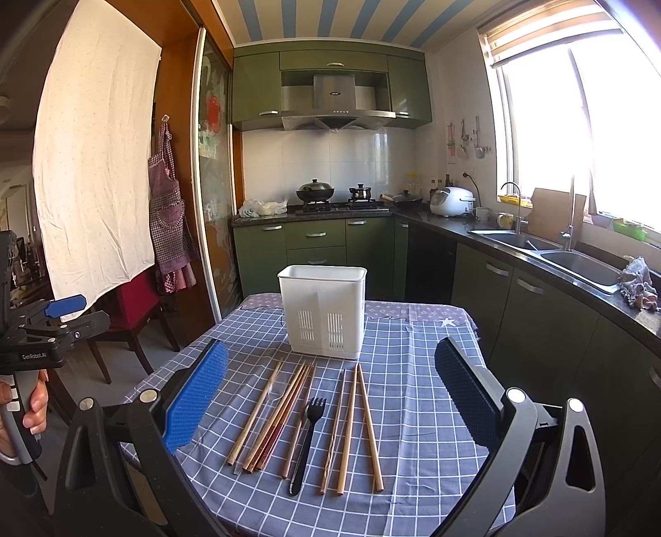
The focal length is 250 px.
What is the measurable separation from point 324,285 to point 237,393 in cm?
22.9

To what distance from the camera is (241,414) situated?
0.322m

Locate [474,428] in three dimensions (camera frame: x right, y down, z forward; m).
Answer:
(0.053, 0.056, 0.067)

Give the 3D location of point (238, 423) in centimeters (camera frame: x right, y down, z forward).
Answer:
(-12.9, 21.7, 30.3)

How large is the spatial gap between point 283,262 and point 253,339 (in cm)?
150.7

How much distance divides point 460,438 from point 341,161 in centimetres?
240.9

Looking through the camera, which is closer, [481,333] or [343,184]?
[481,333]

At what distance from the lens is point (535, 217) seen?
103.1 centimetres

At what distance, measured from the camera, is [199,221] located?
1264 mm

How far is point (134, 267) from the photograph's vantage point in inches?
39.17

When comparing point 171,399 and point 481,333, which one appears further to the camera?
point 481,333

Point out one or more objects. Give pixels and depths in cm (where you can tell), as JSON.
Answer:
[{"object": "checked blue tablecloth", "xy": [413, 413], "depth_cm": 30.9}, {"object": "black plastic fork", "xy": [307, 440], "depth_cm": 27.9}, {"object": "sink counter", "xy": [558, 256]}, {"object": "white slotted utensil holder", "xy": [323, 311], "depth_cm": 41.9}]

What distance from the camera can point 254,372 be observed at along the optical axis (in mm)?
411

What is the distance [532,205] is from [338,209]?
1.459m

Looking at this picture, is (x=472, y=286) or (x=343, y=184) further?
(x=343, y=184)

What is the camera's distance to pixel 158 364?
1.369 meters

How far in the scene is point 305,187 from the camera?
2000 mm

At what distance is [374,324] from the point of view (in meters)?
0.557
